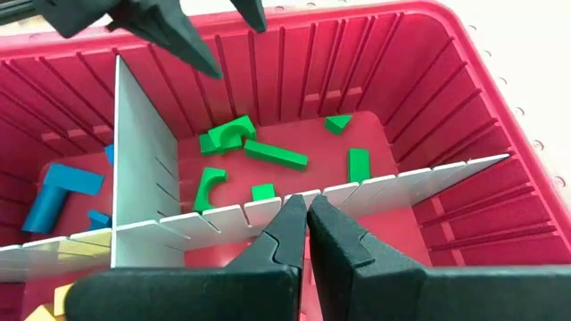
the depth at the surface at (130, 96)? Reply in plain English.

From the lens, the surface at (130, 96) is about 0.257 meters away.

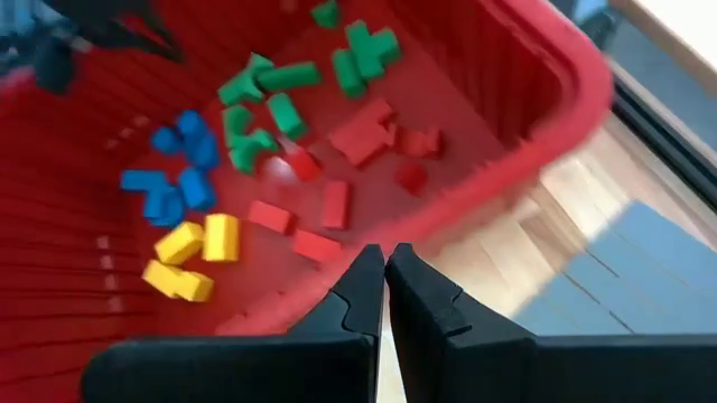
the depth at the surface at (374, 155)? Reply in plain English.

From the lens, the surface at (374, 155) is about 0.467 meters away.

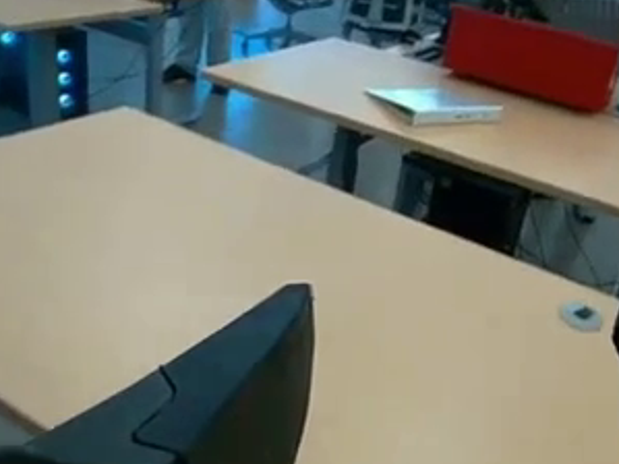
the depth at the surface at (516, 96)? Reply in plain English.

From the lens, the surface at (516, 96) is about 2.122 meters away.

